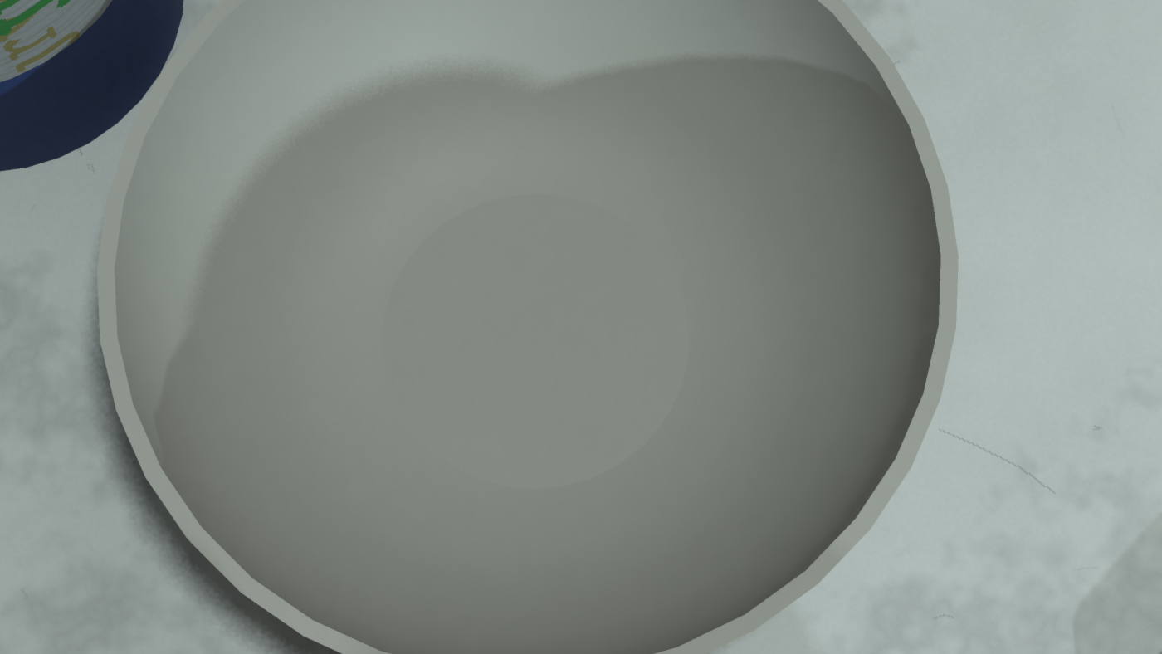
Along the camera's viewing axis, the spot at 784,217 is 17.9 inches out.
Seen from the camera, the bowl at 527,312 lies at a depth of 18.1 inches.
The spot at 1024,624 appears at a camera distance of 17.5 inches.
In the real scene, the spot at 680,1 and the bowl at 527,312 are separated by 2.6 inches, point to point.
The range from the camera to the spot at 719,240 is 18.2 inches.
The direct distance between the spot at 409,330 and the spot at 1024,624 works out to 5.0 inches.
The distance from the camera to the spot at 353,512 is 17.4 inches.
